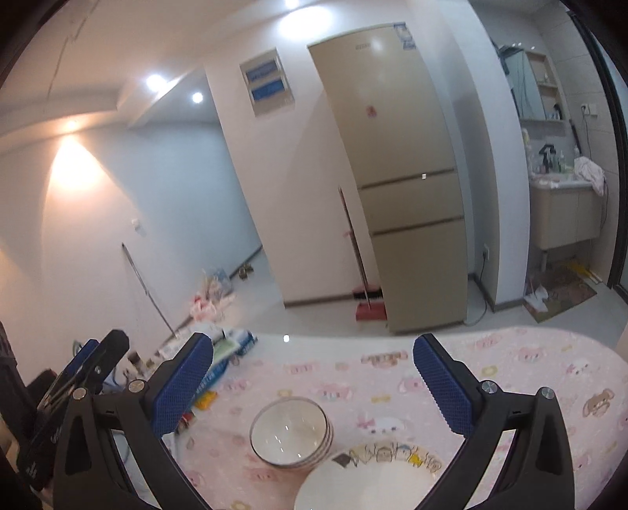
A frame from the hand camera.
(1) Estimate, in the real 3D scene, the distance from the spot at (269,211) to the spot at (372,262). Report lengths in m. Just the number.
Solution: 0.87
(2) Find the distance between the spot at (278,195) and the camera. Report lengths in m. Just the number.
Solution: 1.75
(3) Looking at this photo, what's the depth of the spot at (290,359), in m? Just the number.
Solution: 0.55
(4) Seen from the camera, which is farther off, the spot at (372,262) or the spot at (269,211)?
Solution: spot at (269,211)
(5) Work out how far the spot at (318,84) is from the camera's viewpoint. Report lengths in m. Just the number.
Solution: 1.31
